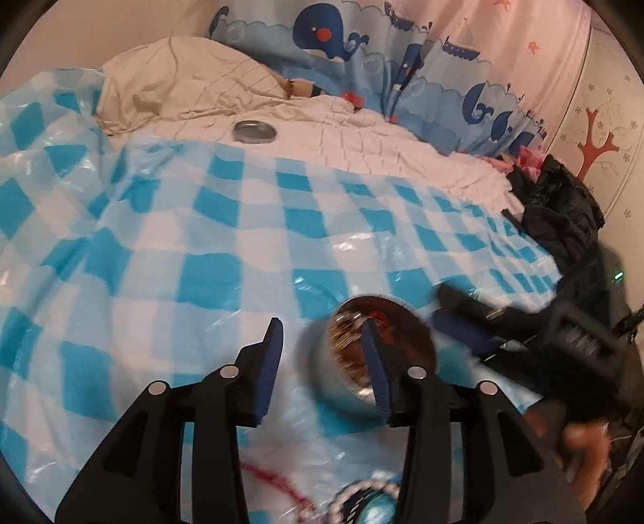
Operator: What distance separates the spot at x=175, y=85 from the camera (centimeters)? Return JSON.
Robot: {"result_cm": 45.0}
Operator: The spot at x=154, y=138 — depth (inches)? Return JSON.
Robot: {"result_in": 11.0}
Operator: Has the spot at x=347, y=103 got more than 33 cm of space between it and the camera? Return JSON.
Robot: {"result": true}
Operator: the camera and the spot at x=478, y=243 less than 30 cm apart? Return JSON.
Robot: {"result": false}
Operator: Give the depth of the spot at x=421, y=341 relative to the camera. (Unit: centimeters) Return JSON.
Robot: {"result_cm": 19.9}
